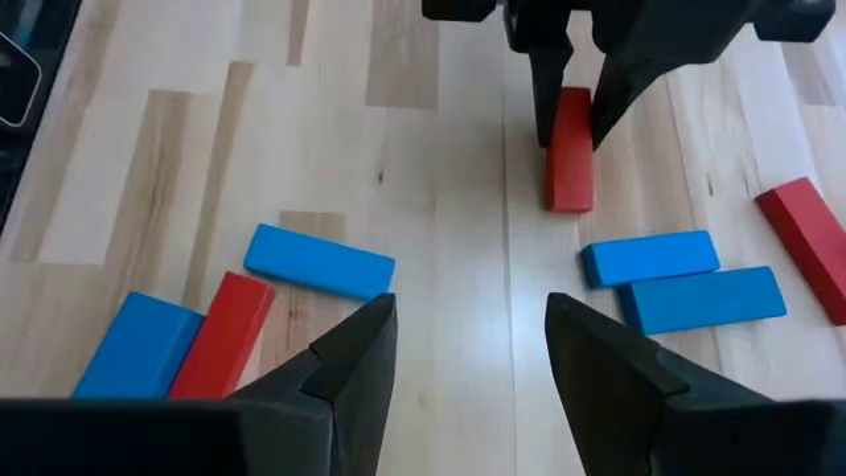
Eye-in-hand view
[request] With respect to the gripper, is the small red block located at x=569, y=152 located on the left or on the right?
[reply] right
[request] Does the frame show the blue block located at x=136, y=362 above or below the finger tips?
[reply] below
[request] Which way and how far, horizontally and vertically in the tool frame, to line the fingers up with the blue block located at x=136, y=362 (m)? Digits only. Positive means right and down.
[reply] -0.139, 0.060
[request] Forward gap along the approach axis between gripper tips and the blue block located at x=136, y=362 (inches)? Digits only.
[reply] 2.3
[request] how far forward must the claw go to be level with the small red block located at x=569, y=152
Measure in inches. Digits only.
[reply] 6.3
